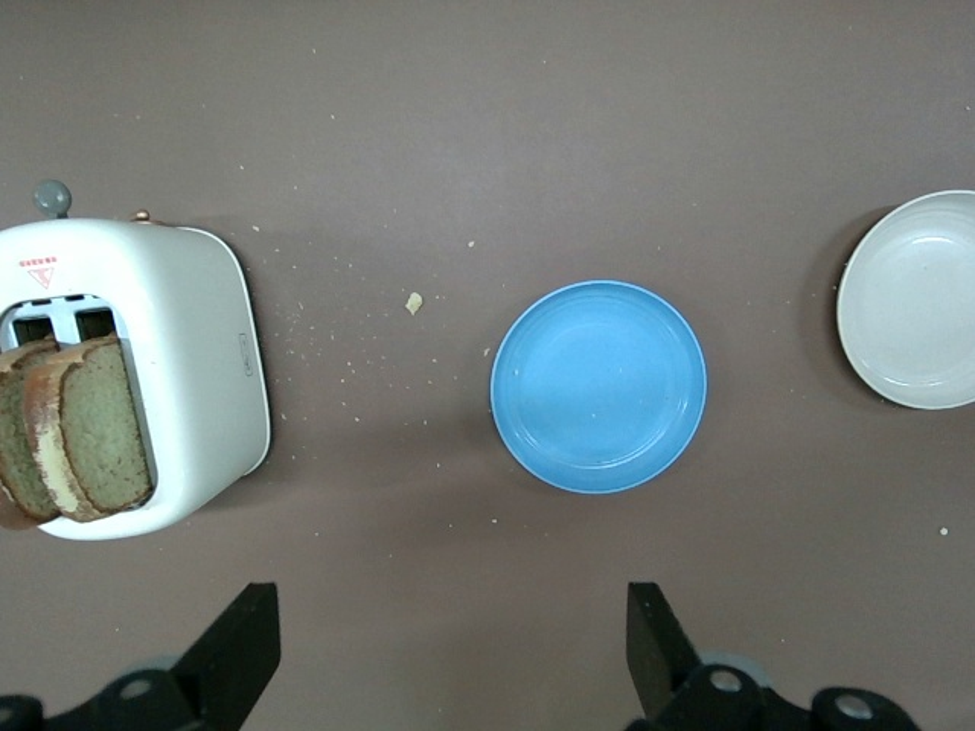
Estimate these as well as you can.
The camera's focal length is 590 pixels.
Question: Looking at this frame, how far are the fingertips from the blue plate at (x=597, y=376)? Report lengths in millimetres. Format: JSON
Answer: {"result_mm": 413}

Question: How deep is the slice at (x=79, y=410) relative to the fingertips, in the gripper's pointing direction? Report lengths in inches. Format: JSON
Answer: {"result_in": 7.2}

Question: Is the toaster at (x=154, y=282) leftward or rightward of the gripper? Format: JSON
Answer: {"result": "left"}

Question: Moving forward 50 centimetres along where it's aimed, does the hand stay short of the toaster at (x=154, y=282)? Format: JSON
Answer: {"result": false}

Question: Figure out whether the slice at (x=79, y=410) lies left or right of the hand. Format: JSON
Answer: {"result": "left"}

